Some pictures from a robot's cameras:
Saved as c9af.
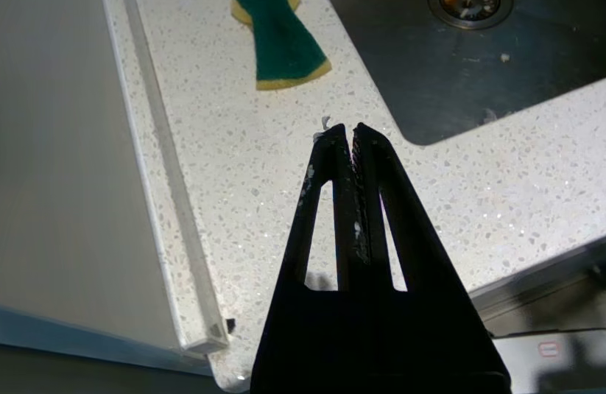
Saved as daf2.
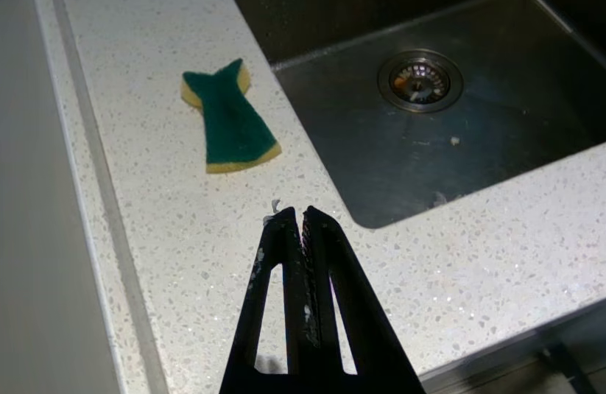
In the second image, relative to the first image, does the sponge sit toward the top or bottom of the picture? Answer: bottom
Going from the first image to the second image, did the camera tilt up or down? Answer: up
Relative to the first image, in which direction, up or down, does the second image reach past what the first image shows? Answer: up
